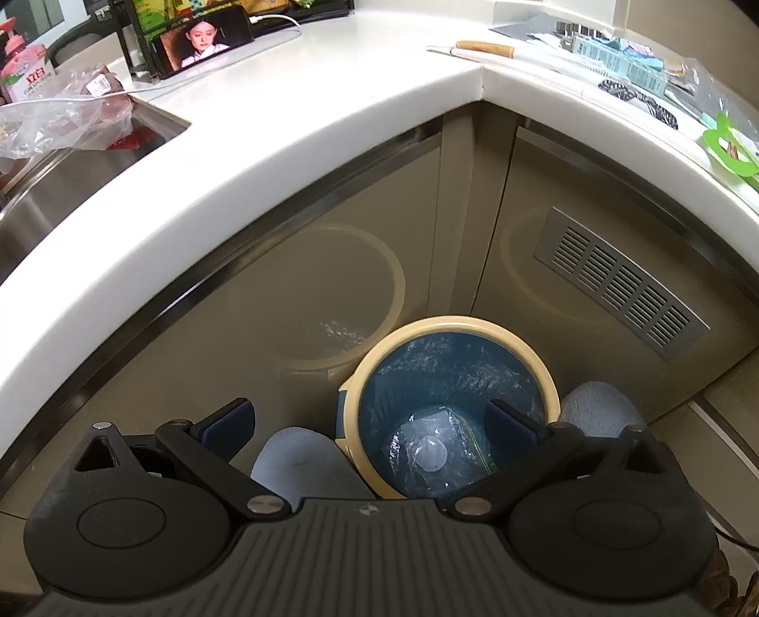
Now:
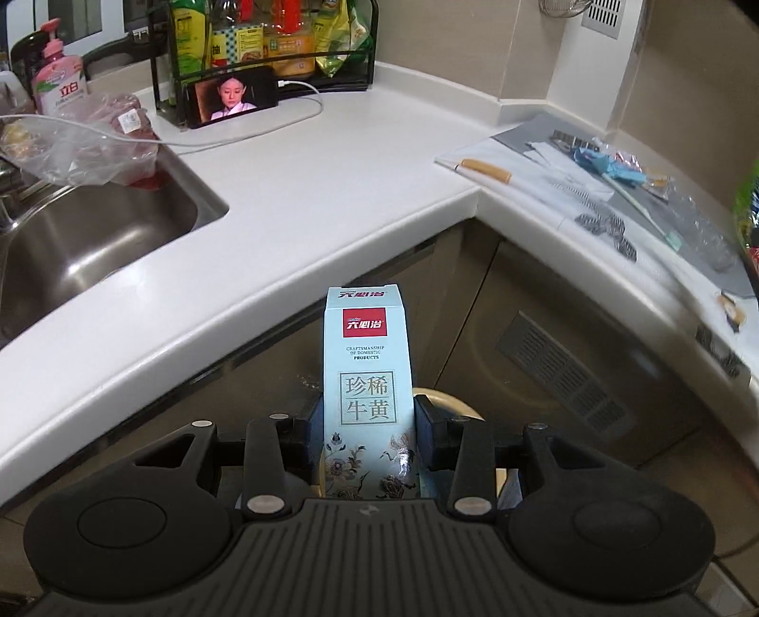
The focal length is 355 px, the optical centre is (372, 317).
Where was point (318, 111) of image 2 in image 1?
[297, 36]
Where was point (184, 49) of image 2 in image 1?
[144, 6]
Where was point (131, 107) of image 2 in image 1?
[98, 73]
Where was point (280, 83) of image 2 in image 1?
[253, 19]
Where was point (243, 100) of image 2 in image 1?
[215, 42]
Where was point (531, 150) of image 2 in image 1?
[534, 39]
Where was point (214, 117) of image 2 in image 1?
[185, 63]
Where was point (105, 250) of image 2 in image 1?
hidden
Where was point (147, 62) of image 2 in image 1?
[114, 35]
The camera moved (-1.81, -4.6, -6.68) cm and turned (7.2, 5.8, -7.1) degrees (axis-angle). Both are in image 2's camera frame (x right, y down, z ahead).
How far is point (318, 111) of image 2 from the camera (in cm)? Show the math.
Same point in image 1: (297, 36)
Lens distortion: too large to triangulate
Depth: about 50.8 cm
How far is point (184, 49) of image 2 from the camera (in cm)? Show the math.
Same point in image 1: (144, 6)
Lens distortion: too large to triangulate
Depth: about 36.6 cm
